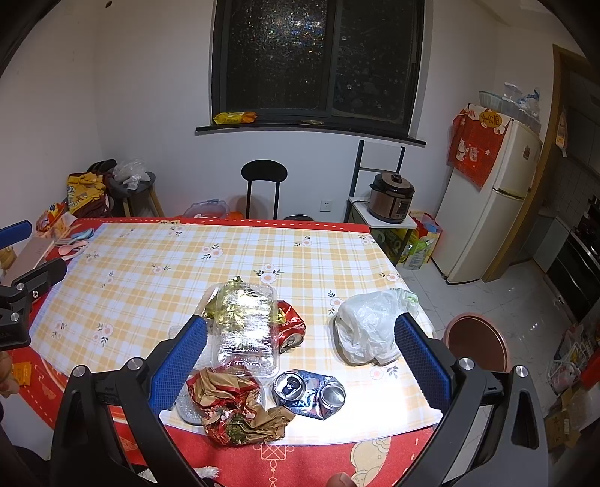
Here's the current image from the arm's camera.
### From where this photo was taken, how far away is the rice cooker @ (392,197)?
125.9 cm

### How far is the black chair @ (264,170) from me, looking through this camera?
115.6 cm

### Of the brown round bin @ (476,343) and the crushed red can @ (291,326), which lies nearer to the camera?
the crushed red can

### What's the depth of the white plastic bag @ (369,326) in this frame?
38.1 cm

### Does the fridge @ (488,210) lie beyond 200 cm of the camera?
no

